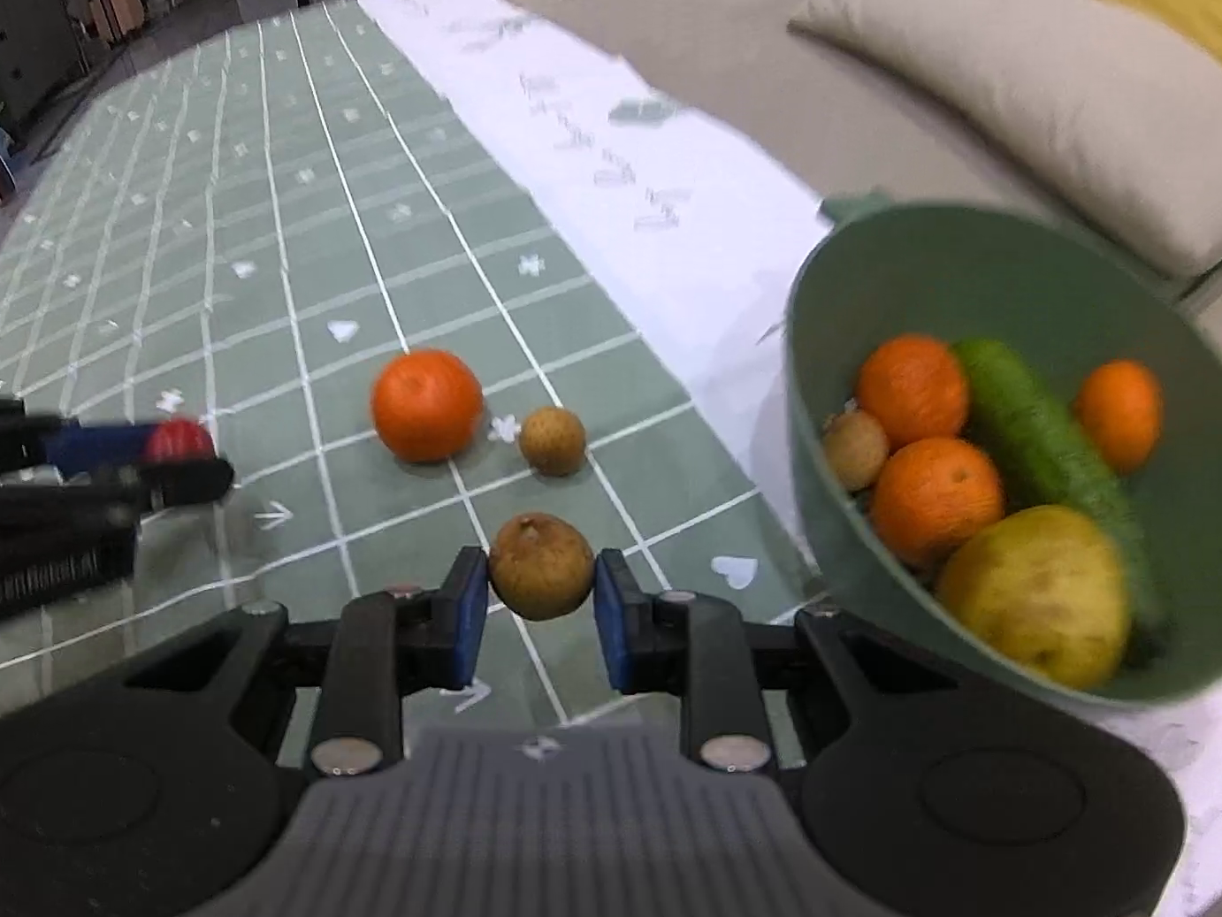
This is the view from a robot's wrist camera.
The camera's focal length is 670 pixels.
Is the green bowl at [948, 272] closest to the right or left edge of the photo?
Right
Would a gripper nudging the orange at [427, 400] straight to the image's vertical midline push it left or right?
Right
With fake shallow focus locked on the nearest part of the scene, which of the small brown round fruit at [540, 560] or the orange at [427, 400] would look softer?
The orange
